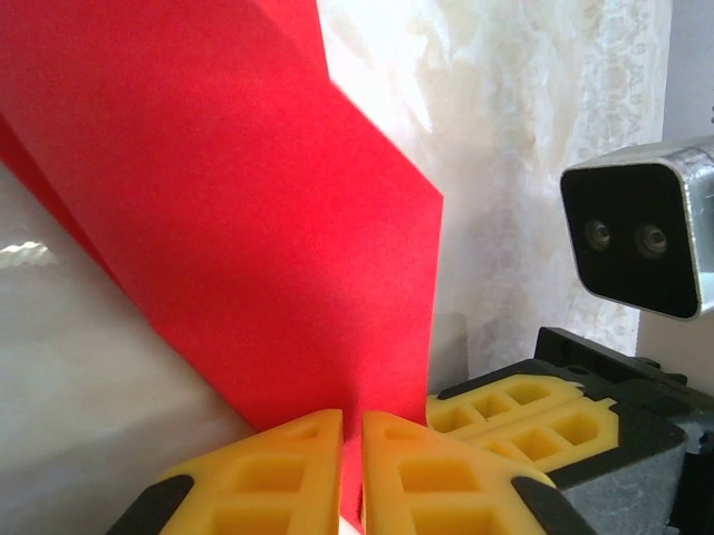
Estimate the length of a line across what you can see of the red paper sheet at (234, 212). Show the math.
True span ≈ 5.3 cm
Endpoints: (135, 302), (353, 107)
Span in the image = √((353 − 135)² + (302 − 107)²) = 292 px
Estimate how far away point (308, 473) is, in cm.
6.6
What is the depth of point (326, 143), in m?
0.08
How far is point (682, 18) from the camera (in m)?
0.47
